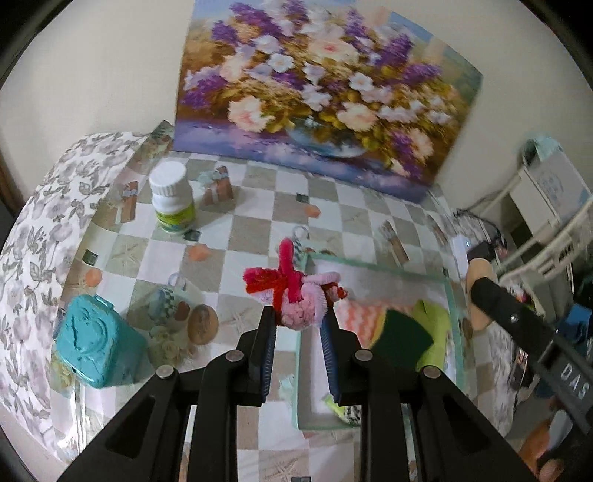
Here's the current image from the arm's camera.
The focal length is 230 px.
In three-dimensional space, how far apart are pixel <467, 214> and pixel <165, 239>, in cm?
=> approx. 81.7 centimetres
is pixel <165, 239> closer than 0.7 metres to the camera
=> yes
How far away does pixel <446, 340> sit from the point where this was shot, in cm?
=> approx. 27.1 centimetres
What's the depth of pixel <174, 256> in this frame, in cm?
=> approx. 28.9 centimetres
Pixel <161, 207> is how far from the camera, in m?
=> approx. 0.247 metres
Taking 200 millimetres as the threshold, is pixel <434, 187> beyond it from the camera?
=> yes
